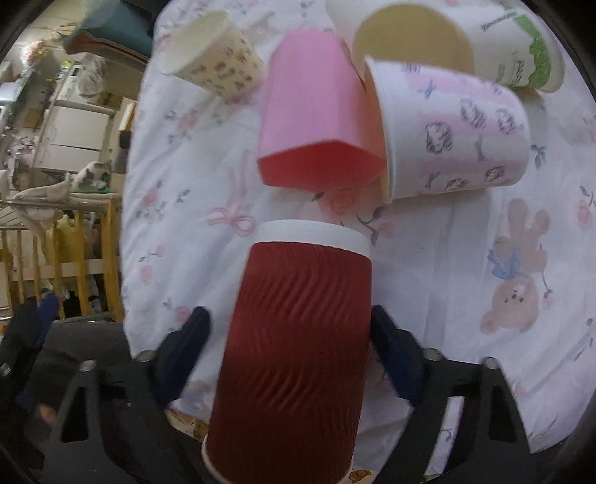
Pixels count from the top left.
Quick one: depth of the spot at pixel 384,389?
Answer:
Somewhere near 114 millimetres.
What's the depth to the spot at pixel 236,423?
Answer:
I'd say 70 millimetres.
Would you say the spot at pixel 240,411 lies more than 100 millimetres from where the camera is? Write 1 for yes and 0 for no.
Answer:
0
